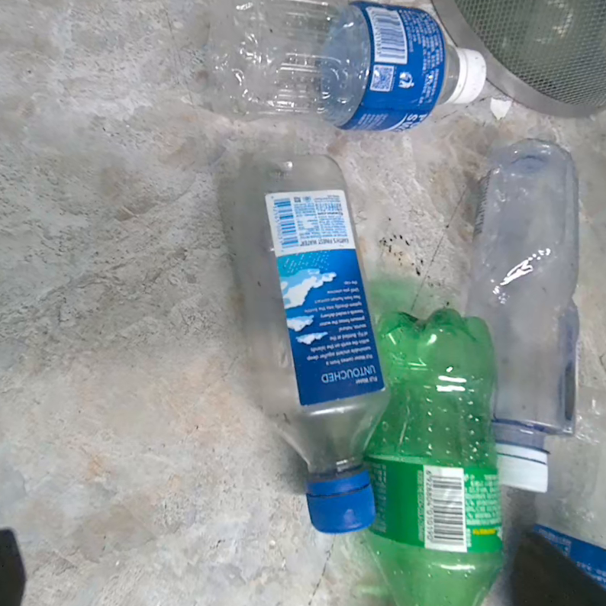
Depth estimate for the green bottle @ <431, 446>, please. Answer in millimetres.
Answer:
229 mm
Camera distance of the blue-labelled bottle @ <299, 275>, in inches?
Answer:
9 in
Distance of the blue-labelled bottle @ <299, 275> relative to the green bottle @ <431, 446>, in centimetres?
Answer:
9 cm
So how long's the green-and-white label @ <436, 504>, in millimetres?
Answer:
54 mm
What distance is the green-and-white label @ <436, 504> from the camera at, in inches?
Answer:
9 in
